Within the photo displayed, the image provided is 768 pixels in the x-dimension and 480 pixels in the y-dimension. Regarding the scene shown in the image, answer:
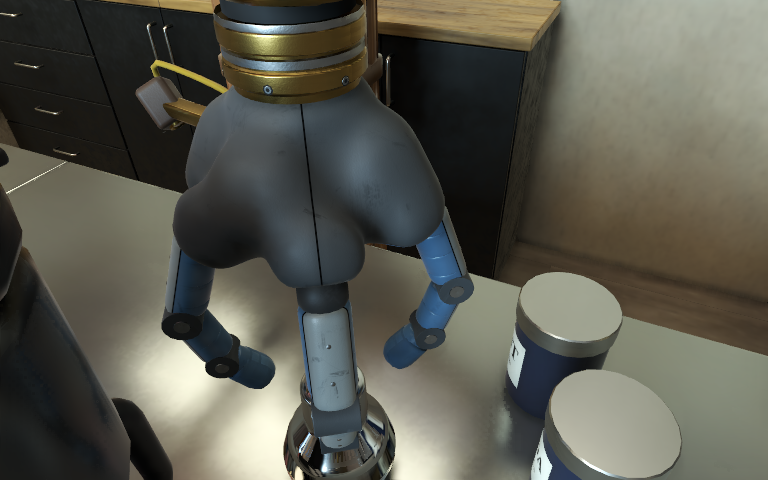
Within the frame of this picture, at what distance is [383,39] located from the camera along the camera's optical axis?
1445 mm

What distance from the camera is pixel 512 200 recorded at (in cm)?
173.7

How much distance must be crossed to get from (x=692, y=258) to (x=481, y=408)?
173.3 centimetres

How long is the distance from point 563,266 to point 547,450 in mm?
1758

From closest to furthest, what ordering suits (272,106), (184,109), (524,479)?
1. (272,106)
2. (184,109)
3. (524,479)

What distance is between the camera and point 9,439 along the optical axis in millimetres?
118

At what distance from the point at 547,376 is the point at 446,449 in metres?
0.098

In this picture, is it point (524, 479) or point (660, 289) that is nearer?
point (524, 479)

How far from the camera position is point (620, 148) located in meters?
1.726

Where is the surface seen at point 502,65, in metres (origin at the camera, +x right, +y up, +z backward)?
(0.310, 0.456, -1.344)

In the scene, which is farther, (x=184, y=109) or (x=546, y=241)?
(x=546, y=241)

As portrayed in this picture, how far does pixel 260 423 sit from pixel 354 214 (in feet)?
0.929

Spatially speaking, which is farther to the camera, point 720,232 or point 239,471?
point 720,232

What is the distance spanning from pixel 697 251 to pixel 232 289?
1.785 metres

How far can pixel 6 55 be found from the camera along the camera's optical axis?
7.299 ft

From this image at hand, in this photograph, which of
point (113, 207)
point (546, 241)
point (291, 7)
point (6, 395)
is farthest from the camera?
point (546, 241)

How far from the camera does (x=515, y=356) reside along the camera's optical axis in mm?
416

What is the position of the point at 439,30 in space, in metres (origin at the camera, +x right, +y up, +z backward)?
(0.145, 0.549, -1.348)

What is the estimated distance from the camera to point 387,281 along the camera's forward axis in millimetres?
563

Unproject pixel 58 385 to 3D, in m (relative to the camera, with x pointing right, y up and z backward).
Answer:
(-0.086, -0.038, -0.136)

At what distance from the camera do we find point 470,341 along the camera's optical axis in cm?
49.3

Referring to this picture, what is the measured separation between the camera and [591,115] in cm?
170.6

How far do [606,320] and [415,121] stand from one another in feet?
4.087
